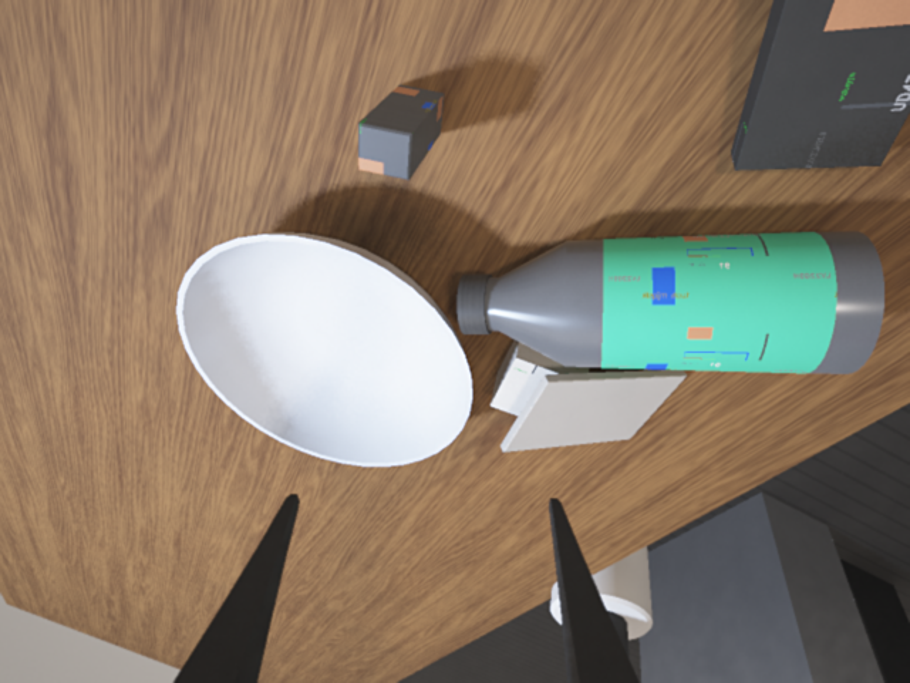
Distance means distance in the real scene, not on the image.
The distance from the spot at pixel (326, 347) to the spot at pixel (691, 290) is 22 cm.
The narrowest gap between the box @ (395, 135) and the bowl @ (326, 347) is 4 cm.
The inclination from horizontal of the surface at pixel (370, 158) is 0 deg.
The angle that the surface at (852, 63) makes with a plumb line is 78 deg.
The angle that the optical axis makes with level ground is 48 deg.
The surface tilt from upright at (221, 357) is 31 deg.
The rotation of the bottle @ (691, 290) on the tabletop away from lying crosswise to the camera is 9 deg.
